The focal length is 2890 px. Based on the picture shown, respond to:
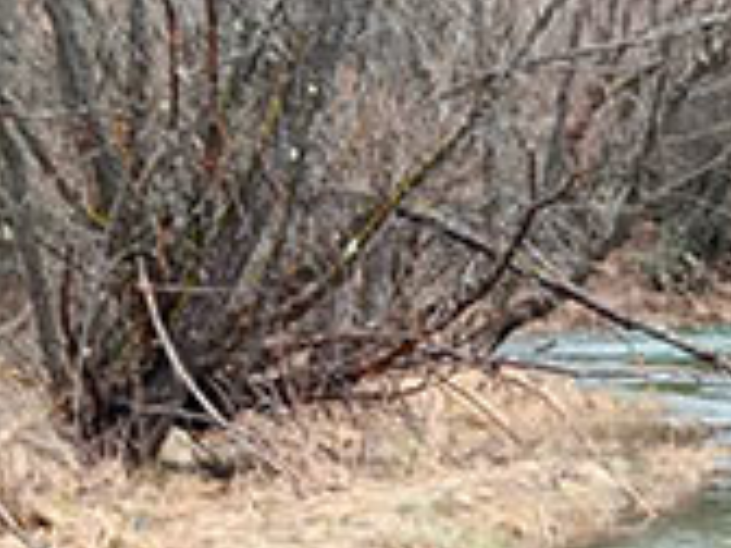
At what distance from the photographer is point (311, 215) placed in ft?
41.1

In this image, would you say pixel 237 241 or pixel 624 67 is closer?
pixel 237 241

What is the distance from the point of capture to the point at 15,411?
13.3 m

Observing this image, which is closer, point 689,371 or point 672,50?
point 672,50

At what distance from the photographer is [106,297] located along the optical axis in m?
12.5

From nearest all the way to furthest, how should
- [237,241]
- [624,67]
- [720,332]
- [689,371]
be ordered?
[237,241] → [624,67] → [689,371] → [720,332]

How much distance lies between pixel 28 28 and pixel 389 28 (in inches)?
65.2

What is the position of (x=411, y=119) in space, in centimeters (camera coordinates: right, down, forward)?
(20, -67, 1261)

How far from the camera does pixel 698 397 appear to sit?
17.1 m

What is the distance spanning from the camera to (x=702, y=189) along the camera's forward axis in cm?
2375

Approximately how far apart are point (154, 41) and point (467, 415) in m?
2.83

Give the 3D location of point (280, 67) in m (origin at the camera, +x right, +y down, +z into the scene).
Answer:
(-0.34, -0.85, 11.95)

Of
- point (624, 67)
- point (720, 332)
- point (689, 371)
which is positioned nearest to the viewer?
point (624, 67)

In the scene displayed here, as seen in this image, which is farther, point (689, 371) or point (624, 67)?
point (689, 371)

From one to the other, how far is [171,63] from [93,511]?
70.9 inches

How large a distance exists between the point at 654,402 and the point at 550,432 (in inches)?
65.7

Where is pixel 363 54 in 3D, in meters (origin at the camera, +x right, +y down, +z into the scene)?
(0.00, -0.96, 12.73)

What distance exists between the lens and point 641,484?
13.3 m

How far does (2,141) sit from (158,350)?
1.12m

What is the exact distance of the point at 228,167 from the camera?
12112 millimetres

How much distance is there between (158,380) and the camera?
42.0 feet

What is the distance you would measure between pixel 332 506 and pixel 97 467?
110 centimetres

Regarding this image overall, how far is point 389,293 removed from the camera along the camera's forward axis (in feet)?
43.5
